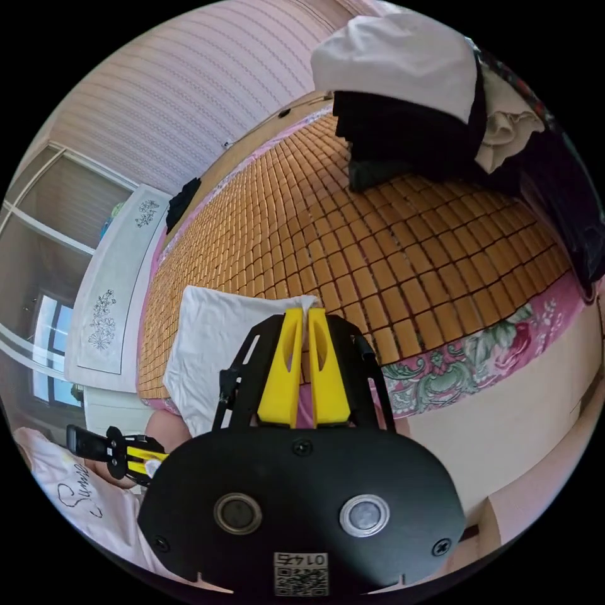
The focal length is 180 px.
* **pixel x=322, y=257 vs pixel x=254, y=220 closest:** pixel x=322, y=257
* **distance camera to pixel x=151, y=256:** 1.103 m
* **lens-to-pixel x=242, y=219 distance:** 0.437 m
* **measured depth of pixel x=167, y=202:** 1.322 m
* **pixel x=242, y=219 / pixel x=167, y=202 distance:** 1.742 m
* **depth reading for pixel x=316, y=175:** 0.324 m
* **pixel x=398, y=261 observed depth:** 0.194 m
